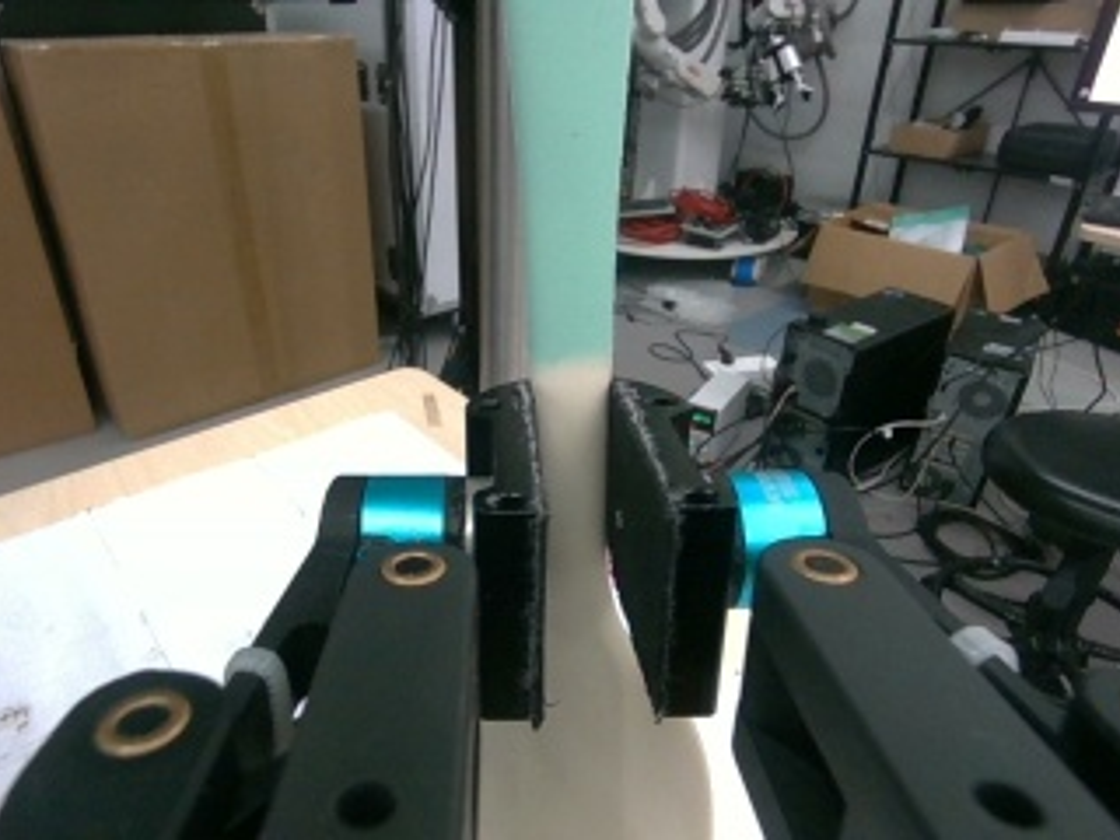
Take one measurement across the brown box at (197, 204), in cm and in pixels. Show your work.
True span ≈ 75.4 cm
Opposite edges: (65, 242), (362, 159)
Span in the image = √((362 − 65)² + (242 − 159)²) = 308 px
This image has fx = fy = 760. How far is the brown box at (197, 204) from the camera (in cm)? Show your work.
Distance = focal length × true span / span in the image = 760 × 75.4 / 308 = 186.1 cm
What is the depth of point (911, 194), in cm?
295.4
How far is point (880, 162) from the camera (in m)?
3.023
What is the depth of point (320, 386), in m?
2.198
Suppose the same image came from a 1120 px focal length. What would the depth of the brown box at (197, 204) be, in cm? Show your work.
Distance = focal length × true span / span in the image = 1120 × 75.4 / 308 = 274.2 cm
